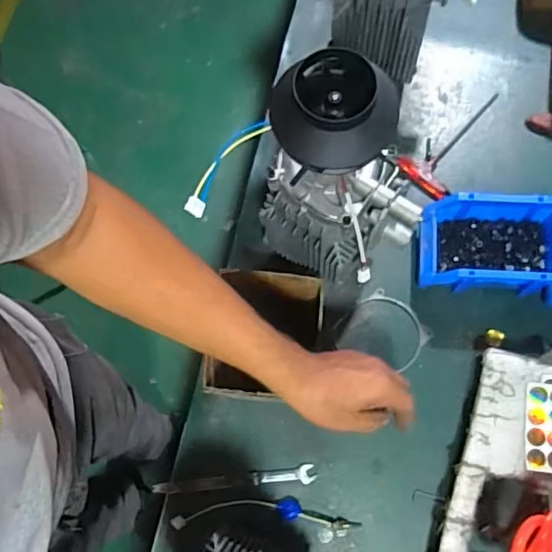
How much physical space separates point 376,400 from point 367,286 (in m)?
0.262

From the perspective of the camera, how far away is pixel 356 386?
0.472 metres

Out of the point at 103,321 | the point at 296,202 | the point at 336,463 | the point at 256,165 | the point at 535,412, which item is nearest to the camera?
the point at 296,202

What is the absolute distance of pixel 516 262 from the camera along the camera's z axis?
2.249ft

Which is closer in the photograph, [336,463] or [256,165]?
[336,463]

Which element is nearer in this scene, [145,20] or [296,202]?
[296,202]

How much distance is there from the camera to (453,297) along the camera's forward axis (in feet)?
2.286

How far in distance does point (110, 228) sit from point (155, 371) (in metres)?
1.064

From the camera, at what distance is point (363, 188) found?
52.5 cm

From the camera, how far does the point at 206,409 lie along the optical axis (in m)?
0.674

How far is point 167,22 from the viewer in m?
1.785

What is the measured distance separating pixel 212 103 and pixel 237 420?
1230 mm

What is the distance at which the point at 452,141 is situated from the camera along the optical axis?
2.545ft

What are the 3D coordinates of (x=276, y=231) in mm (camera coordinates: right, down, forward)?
(2, -49, 620)

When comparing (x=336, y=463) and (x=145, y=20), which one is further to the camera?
(x=145, y=20)

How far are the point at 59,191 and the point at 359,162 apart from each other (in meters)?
0.237

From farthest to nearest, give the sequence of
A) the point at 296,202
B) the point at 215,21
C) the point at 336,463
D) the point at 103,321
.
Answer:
the point at 215,21 → the point at 103,321 → the point at 336,463 → the point at 296,202

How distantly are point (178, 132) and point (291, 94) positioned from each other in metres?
1.271

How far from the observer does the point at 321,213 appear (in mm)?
521

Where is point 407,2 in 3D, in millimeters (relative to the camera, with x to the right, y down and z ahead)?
(156, -312, 632)

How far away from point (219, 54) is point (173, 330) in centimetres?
148.1

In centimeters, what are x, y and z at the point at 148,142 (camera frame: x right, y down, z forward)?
(-38.0, -39.2, 164.4)

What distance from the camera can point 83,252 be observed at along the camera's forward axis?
0.388m
